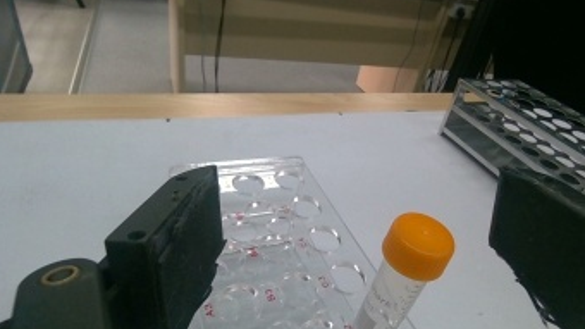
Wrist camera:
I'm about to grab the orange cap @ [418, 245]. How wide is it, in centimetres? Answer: About 2.0 centimetres
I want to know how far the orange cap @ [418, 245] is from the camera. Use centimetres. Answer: About 11.4 centimetres
